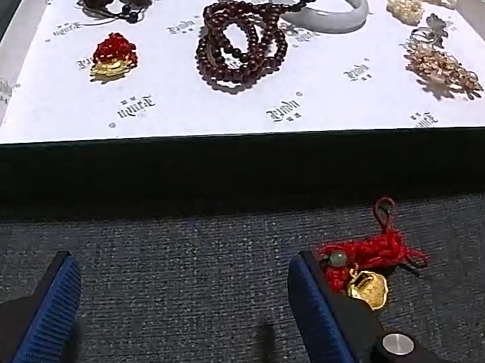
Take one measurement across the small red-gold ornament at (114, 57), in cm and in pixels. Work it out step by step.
True span: about 2.8 cm
Opposite edges: (93, 79), (130, 42)
Apparent span = sqrt((130 - 93)^2 + (79 - 42)^2) = 52 px
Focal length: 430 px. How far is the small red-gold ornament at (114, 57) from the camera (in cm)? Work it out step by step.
Depth = focal length * true span / apparent span = 430 * 2.8 / 52 = 23.2 cm
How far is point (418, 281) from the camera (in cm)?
14.5
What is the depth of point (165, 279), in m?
0.150
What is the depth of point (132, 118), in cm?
20.2
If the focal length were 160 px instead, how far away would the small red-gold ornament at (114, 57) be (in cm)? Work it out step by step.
Depth = focal length * true span / apparent span = 160 * 2.8 / 52 = 8.6 cm
